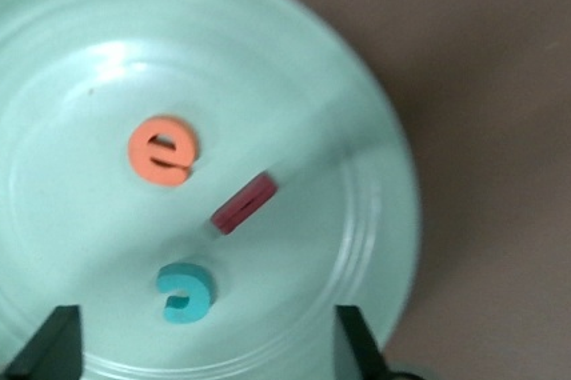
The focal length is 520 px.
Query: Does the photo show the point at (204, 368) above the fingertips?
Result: no
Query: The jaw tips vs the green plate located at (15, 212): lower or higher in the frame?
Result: lower
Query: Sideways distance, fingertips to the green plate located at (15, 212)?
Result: 8.0 cm to the left
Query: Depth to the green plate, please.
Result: 20.6 cm
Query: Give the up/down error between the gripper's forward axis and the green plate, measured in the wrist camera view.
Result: 2.5 cm up
